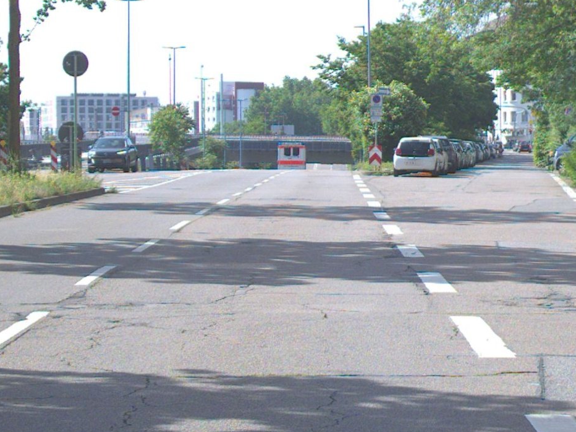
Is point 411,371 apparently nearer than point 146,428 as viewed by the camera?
No

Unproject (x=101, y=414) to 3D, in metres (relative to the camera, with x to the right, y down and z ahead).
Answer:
(-1.00, 1.05, 11.41)

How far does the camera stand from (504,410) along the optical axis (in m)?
11.7

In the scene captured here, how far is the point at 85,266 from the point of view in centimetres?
2291

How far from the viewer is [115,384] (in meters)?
12.6

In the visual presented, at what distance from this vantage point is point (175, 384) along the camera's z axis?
12651 mm

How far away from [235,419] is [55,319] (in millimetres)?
5823

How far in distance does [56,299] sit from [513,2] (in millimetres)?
43793

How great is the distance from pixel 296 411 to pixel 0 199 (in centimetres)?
2394

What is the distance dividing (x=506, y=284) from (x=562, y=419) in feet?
32.2

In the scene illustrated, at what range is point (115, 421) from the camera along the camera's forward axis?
11.1 metres

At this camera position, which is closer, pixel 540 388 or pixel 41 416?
pixel 41 416

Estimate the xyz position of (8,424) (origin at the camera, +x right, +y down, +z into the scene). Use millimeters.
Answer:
(-1427, 1055, 10946)

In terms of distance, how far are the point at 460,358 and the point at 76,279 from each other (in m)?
7.59

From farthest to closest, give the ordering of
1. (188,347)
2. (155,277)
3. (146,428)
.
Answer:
1. (155,277)
2. (188,347)
3. (146,428)

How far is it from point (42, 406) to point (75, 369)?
190 cm

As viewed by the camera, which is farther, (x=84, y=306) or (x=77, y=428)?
(x=84, y=306)

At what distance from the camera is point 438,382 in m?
13.0

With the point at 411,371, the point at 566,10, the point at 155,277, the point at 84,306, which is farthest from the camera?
the point at 566,10

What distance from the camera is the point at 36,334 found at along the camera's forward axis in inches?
614

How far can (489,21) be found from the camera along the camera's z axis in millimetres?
60169

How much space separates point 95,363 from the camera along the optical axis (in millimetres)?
13771

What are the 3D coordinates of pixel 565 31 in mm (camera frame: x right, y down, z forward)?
(9530, -6303, 72228)
